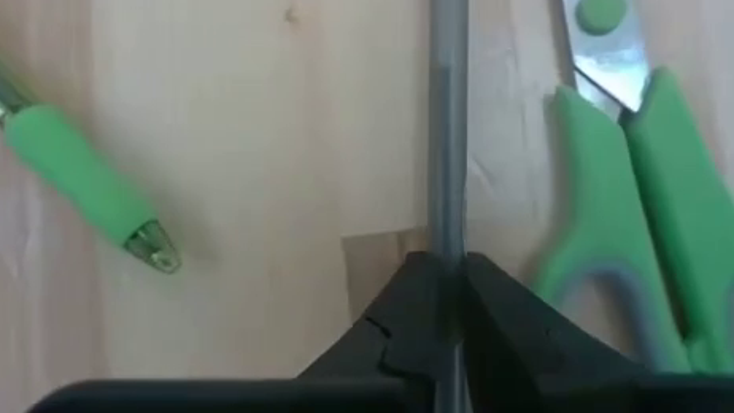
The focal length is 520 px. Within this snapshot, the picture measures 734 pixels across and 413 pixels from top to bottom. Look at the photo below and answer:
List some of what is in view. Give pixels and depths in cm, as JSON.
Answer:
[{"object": "thin grey stick", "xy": [448, 102], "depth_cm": 11.2}, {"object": "green marker", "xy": [50, 156], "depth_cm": 11.2}, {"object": "green-handled scissors", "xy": [663, 197], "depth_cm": 10.8}]

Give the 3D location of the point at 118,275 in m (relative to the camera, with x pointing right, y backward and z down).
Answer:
(-0.055, -0.118, 0.015)

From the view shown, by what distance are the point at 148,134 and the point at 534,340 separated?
9.3cm

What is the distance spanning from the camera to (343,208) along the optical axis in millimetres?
116

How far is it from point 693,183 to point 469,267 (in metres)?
0.055

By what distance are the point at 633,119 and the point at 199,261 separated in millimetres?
101

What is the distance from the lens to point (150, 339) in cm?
11.8

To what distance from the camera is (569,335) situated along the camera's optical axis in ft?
0.226

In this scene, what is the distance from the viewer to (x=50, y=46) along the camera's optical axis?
119 millimetres

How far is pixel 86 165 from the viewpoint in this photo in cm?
11.3

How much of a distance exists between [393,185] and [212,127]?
43mm

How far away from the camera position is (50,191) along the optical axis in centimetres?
11.9

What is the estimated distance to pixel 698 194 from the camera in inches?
4.23

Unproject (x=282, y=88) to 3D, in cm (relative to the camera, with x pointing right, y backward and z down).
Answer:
(-1.9, -11.7, -2.7)

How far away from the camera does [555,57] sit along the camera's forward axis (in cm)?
11.4
